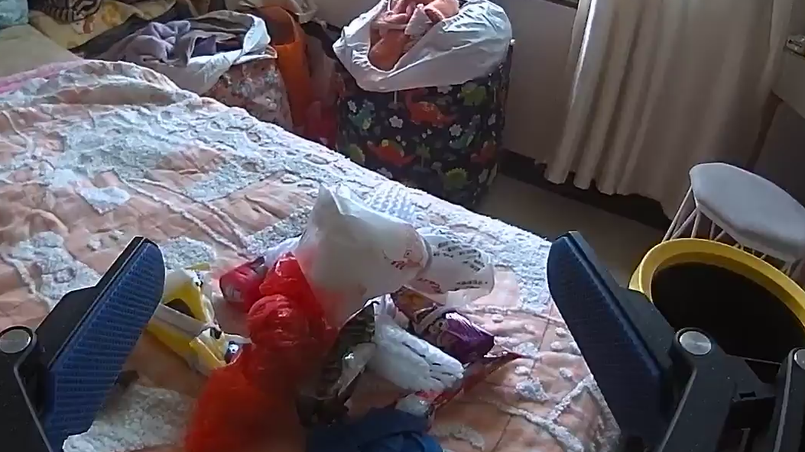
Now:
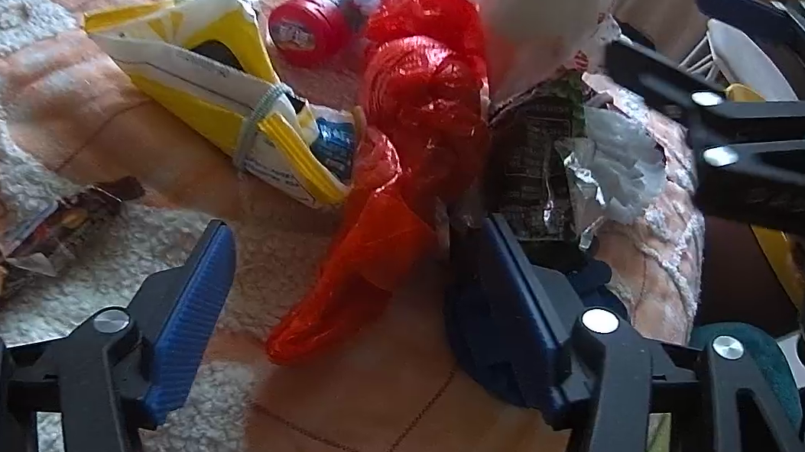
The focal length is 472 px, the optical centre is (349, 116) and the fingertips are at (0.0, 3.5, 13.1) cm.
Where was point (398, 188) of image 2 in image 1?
[239, 372]
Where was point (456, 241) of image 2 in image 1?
[297, 404]
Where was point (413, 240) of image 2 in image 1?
[255, 399]
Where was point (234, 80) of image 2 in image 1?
[187, 321]
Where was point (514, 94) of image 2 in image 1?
[345, 319]
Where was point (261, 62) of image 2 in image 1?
[201, 311]
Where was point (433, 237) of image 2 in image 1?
[270, 399]
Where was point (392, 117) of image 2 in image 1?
[252, 340]
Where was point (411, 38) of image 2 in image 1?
[271, 296]
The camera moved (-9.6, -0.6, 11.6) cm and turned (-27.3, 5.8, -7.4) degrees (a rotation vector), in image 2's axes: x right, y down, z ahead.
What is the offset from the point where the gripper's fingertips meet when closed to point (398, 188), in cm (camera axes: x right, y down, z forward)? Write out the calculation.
In image 1: (239, 372)
Lens distortion: too large to triangulate
Depth by eye ≈ 11.2 cm
Right of the camera = (x − centre x) × depth ÷ focal length = (398 − 349) × 11.2 ÷ 472 = 1.2 cm
Down from the camera = (y − centre y) × depth ÷ focal length = (188 − 116) × 11.2 ÷ 472 = 1.7 cm
Offset = (right, down, depth) − fingertips = (1.2, 1.7, 11.2) − (0.0, 3.5, 13.1) = (1.2, -1.8, -1.9) cm
Between the fingers? no
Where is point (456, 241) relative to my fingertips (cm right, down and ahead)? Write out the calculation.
In image 1: (297, 404)
Lens distortion: too large to triangulate
Depth by eye ≈ 14.2 cm
Right of the camera ≈ 3.3 cm
Down from the camera ≈ 3.9 cm
Offset = (right, down, depth) − fingertips = (3.3, 3.9, 14.2) − (0.0, 3.5, 13.1) = (3.3, 0.4, 1.1) cm
Between the fingers? maybe
